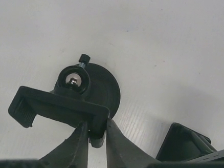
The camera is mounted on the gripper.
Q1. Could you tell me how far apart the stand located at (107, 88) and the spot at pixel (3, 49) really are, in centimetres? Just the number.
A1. 19.5

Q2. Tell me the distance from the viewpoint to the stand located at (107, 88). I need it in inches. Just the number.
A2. 13.2

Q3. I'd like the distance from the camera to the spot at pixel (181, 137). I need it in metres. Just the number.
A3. 0.329

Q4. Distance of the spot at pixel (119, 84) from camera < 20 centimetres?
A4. no

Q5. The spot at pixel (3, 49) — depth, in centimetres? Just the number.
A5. 34.3

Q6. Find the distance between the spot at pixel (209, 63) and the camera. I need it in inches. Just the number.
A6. 14.2

